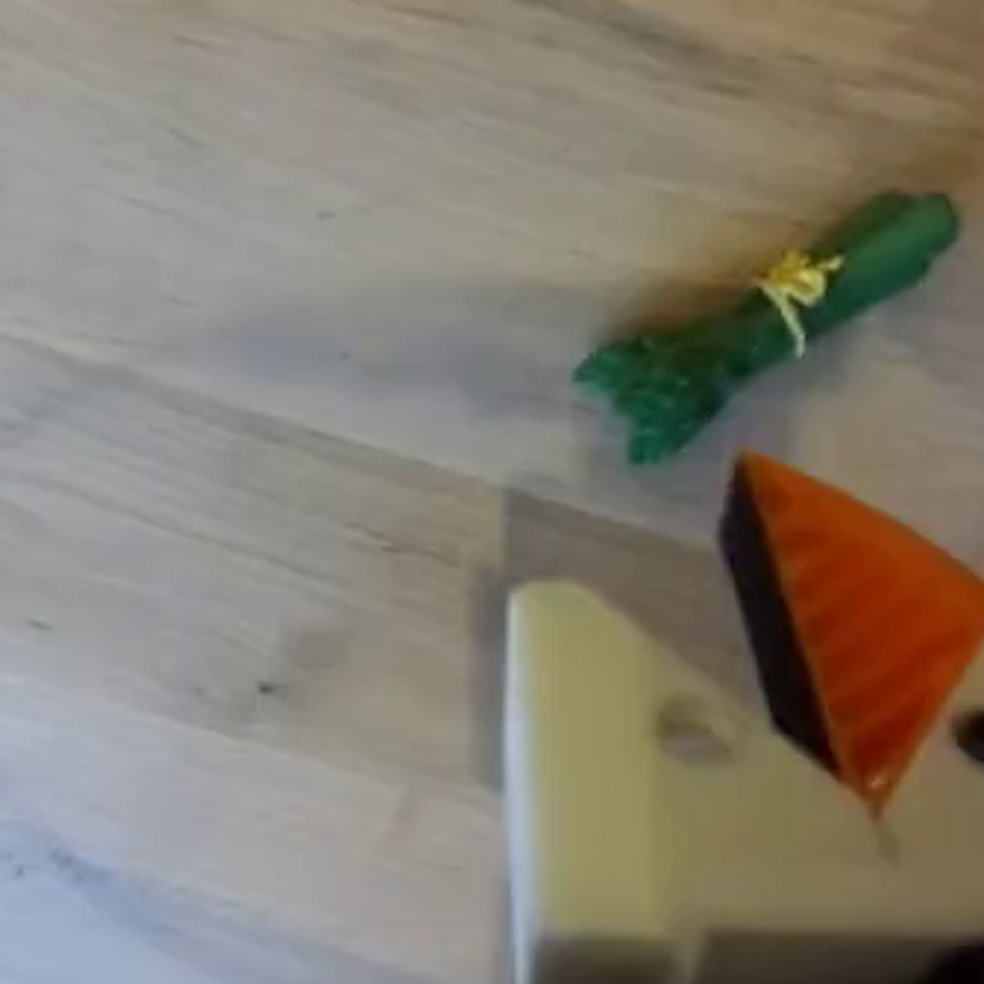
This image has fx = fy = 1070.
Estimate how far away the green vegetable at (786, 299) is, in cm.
29.9
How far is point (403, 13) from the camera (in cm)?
32.1
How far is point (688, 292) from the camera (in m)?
0.31
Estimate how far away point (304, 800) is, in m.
0.31
